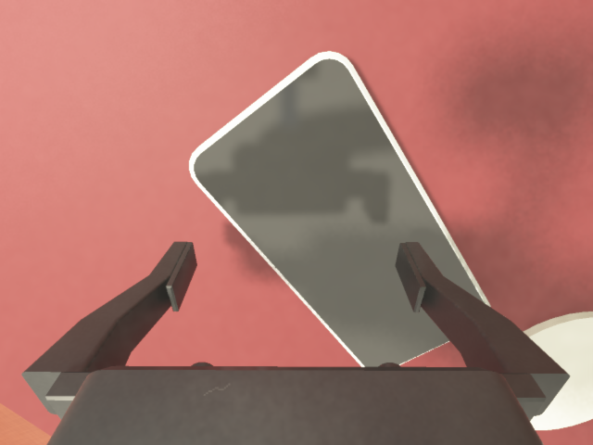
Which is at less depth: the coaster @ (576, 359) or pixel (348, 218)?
pixel (348, 218)
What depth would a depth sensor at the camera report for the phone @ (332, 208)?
about 12.7 cm
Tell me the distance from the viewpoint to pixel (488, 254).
about 14.8 cm
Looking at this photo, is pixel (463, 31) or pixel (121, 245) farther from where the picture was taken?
pixel (121, 245)
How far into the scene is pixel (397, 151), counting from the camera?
about 11.8 cm
